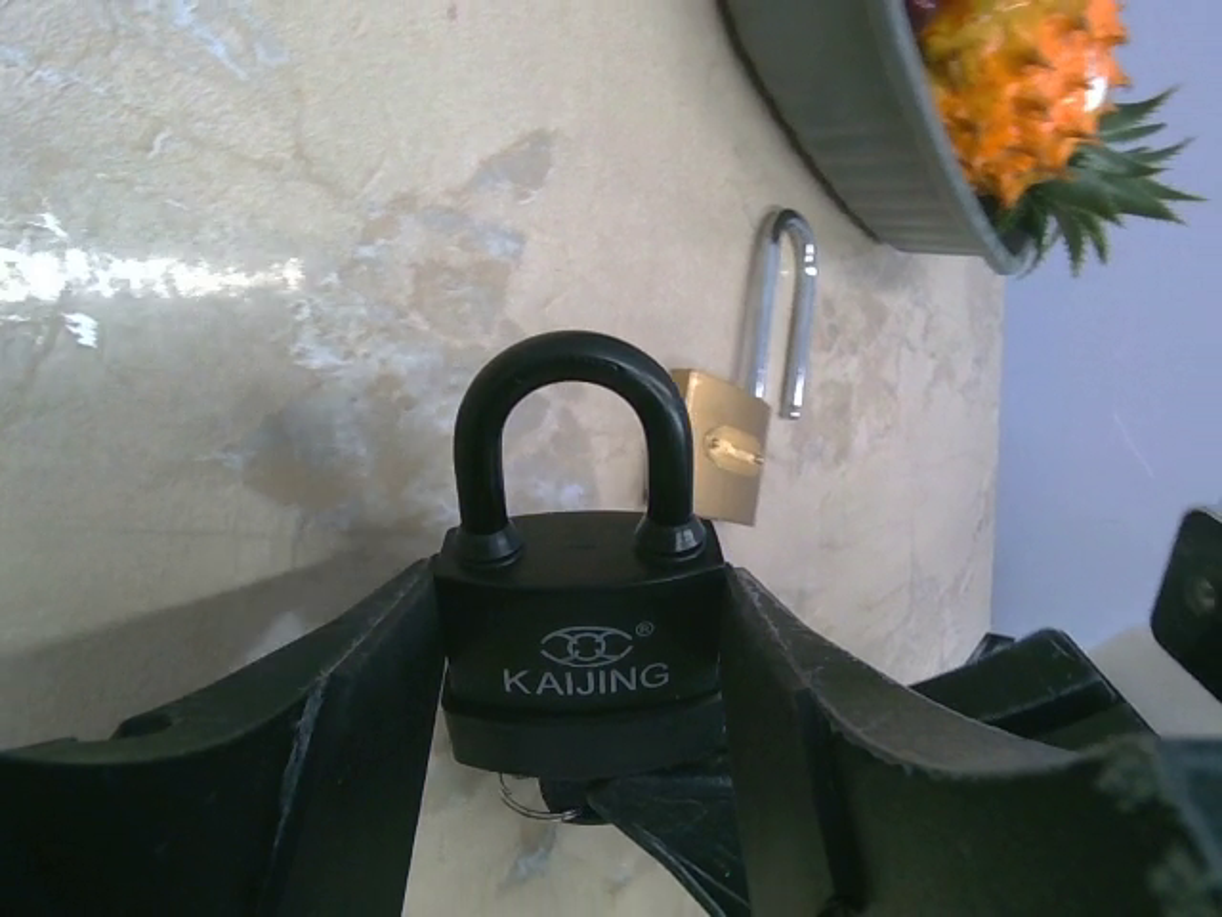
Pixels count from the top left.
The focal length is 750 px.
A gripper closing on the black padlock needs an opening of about 5 cm.
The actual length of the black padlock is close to 8 cm.
